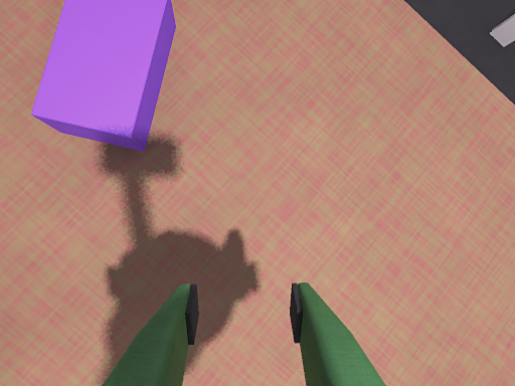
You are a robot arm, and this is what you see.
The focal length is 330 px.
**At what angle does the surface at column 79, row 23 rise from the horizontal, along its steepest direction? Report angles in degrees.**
0°

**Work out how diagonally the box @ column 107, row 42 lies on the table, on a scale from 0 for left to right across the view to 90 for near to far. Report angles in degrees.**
78°

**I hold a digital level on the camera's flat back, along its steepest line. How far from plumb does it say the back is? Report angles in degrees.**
81°

